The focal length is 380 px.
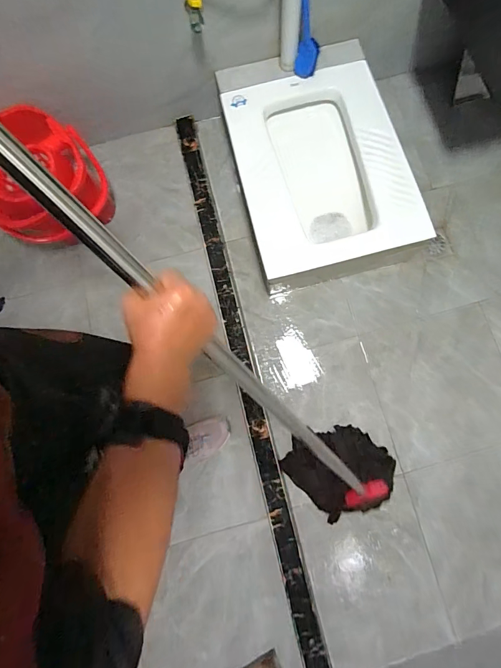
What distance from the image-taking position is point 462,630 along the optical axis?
1142mm

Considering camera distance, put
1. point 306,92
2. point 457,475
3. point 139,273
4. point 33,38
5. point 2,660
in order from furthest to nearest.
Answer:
1. point 457,475
2. point 306,92
3. point 33,38
4. point 139,273
5. point 2,660

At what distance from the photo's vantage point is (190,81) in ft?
3.41

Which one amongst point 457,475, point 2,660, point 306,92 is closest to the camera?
point 2,660

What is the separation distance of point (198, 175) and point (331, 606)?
1305mm

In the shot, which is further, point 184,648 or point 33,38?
point 184,648

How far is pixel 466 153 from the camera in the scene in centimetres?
118.5

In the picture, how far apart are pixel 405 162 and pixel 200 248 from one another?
66.8 cm

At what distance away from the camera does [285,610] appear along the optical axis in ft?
3.74

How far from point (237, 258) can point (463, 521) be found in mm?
1001

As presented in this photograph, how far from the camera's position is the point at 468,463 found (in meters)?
1.10

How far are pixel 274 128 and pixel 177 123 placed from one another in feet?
1.17

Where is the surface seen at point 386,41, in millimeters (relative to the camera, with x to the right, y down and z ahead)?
(445, -961, 1045)

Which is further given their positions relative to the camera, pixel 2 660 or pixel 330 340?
pixel 330 340

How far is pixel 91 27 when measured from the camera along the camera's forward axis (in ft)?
2.74

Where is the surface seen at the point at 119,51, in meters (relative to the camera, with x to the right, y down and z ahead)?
(-0.354, -0.765, 0.914)

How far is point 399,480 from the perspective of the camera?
1135 mm

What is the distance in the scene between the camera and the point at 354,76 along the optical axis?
98.1 centimetres

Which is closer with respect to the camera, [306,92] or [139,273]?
[139,273]

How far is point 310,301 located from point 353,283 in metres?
0.15

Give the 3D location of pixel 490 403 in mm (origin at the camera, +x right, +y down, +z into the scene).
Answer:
(700, 189, 1096)

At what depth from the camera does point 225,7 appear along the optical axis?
81.2cm

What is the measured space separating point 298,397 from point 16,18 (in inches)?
47.24
